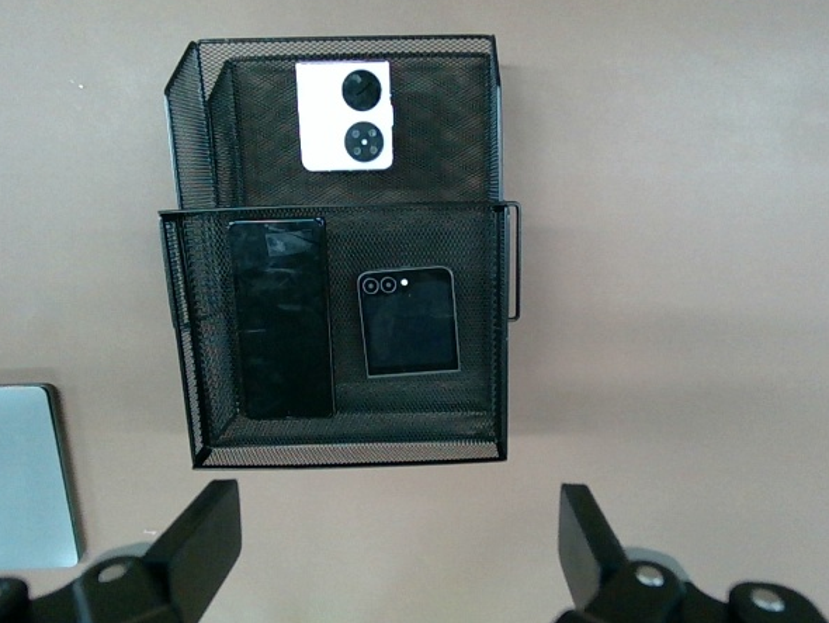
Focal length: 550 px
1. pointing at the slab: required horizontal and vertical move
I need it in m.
0.109 m left and 0.015 m up
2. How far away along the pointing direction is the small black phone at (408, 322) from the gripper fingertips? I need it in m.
0.248 m
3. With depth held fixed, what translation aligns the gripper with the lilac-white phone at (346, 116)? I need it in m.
0.062 m left and 0.173 m up
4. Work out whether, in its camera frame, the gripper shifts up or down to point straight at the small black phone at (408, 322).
Up
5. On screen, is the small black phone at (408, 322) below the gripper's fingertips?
No
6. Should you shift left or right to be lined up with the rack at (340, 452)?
Left
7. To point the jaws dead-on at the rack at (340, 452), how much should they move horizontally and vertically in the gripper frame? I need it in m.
0.067 m left and 0.094 m down
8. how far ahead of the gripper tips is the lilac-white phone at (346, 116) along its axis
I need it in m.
0.292 m
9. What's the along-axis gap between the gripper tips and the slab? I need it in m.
0.258 m
